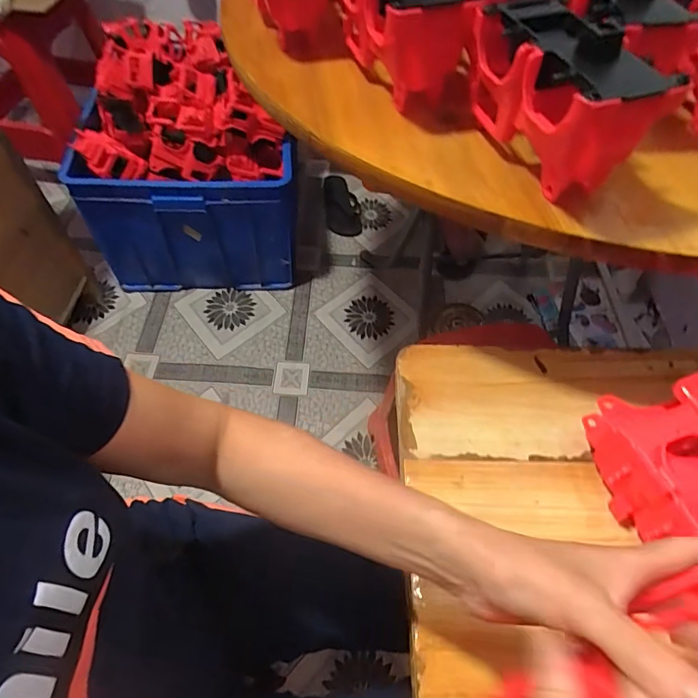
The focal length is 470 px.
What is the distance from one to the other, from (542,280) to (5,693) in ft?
4.516

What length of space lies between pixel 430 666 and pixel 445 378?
25.6 cm

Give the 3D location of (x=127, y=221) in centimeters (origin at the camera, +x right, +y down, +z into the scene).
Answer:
(-49.8, -28.6, 105.2)

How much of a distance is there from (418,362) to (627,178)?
0.253 meters

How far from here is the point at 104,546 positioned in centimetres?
24.3

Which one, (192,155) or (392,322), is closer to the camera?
(192,155)

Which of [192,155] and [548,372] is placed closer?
[548,372]

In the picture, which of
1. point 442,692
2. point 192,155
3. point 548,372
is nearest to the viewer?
point 442,692

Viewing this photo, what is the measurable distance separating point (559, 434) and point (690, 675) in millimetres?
272

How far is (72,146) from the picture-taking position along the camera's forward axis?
1.020 m

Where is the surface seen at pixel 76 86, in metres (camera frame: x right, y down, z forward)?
(-0.795, -0.765, 1.365)

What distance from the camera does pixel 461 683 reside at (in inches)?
13.15

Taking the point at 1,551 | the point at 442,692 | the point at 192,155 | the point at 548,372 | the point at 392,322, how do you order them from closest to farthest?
1. the point at 1,551
2. the point at 442,692
3. the point at 548,372
4. the point at 192,155
5. the point at 392,322

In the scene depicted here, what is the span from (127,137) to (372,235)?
695 mm

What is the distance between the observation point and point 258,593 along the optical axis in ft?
1.482

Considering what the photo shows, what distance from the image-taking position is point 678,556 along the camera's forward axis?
254 millimetres

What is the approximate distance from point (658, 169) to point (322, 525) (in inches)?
16.14

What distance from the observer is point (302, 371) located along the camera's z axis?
112.9 centimetres

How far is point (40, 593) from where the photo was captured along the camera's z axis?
19.8 cm

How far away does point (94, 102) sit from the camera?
1.067 m

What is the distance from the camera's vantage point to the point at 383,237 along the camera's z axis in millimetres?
1423

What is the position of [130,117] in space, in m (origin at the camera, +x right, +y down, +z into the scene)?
(-0.534, -0.567, 1.147)

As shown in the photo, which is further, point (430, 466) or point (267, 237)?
point (267, 237)
